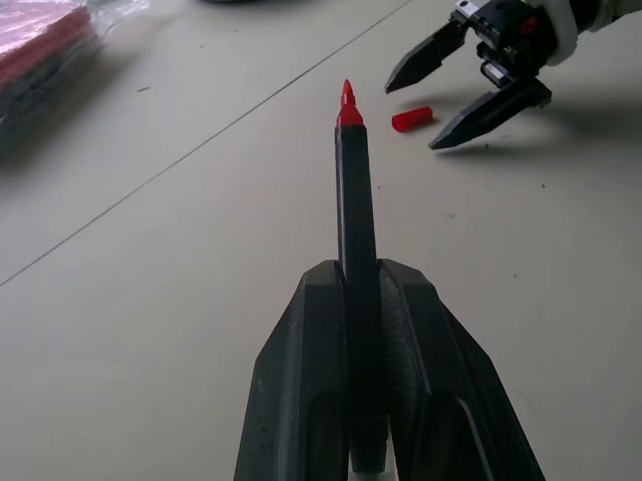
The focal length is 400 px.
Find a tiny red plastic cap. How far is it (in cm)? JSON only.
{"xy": [404, 122], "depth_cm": 28.7}
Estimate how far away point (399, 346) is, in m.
0.07
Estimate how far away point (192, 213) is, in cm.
25.1
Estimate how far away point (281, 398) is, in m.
0.06
